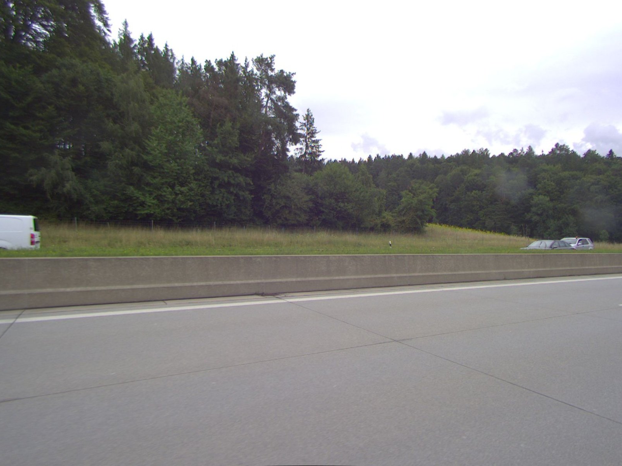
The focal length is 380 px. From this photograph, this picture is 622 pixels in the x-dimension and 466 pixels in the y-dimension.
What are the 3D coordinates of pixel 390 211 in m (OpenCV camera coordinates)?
(12.22, -3.26, 58.71)

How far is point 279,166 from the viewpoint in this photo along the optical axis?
4967cm

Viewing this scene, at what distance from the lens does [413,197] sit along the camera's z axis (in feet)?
191

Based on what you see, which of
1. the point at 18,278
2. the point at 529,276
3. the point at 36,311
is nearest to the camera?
the point at 36,311

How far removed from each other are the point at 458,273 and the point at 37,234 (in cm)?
1543

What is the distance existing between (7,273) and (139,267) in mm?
2355

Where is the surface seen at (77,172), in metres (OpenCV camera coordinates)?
(-21.96, -5.47, 36.22)

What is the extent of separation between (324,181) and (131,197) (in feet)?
73.8

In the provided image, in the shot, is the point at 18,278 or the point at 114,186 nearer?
the point at 18,278

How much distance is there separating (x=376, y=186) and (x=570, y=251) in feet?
115

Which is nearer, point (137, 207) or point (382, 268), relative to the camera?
point (382, 268)

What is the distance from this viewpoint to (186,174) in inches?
1504

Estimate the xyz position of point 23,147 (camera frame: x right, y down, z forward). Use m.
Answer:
(-23.95, -6.86, 32.07)

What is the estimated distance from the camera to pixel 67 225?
48.1 feet

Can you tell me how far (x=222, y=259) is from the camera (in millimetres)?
9548

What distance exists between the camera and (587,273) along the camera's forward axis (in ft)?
53.8

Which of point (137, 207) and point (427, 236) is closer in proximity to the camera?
point (137, 207)

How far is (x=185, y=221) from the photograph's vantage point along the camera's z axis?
132ft

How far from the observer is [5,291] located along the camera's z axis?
7.39m

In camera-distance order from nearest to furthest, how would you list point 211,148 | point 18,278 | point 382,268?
point 18,278 < point 382,268 < point 211,148

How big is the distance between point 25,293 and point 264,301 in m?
4.65

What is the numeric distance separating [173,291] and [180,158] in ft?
101

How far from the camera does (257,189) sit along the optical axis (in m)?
46.7
